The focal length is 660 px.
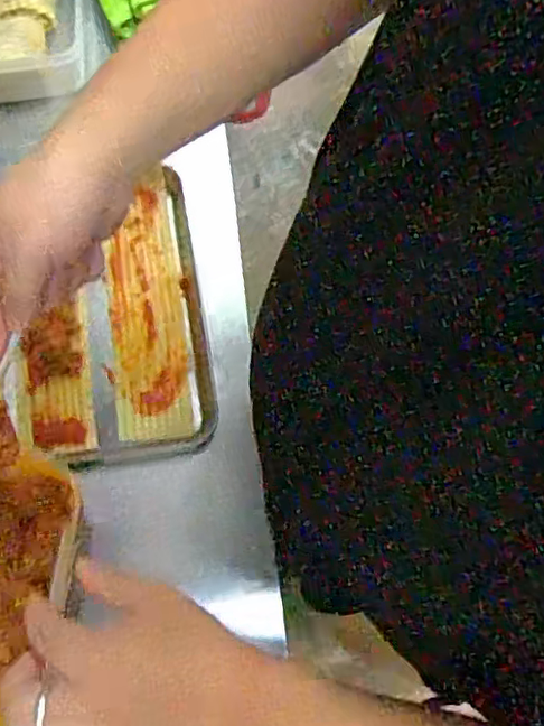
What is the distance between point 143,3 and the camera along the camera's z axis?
0.696 m

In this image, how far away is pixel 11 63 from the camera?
2.107 ft

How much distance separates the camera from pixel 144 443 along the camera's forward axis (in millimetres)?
606

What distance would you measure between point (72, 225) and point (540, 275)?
27.0cm

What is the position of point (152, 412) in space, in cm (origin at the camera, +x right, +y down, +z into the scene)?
(-11.5, 4.7, 61.4)

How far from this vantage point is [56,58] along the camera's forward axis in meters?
0.655

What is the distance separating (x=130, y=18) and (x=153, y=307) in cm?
31.2

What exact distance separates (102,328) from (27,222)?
10.45 inches

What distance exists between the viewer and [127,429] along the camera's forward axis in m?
0.604

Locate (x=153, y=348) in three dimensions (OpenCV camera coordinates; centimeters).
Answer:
(-11.6, -1.3, 63.2)

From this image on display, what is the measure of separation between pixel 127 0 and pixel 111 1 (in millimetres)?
18

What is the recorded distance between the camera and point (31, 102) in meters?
0.695

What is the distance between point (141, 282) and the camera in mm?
651

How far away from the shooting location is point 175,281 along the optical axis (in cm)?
66.2

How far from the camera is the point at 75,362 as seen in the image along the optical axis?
630mm

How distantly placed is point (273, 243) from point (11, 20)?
0.370 metres

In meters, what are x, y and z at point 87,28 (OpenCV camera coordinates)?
(-0.192, -0.343, 0.677)
